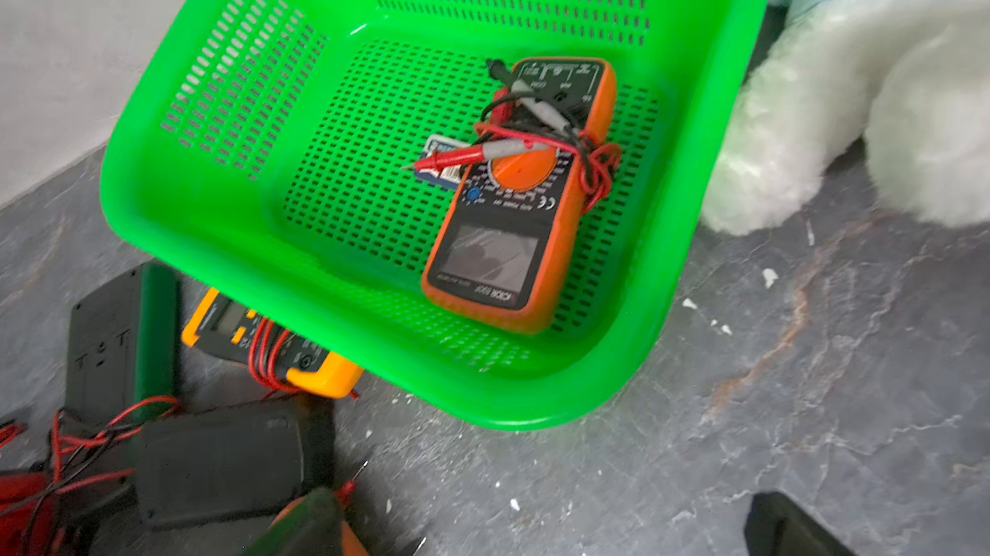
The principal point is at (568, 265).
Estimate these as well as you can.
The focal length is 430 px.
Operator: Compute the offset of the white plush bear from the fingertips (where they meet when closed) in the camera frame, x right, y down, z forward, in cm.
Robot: (12.8, -11.4, 3.4)
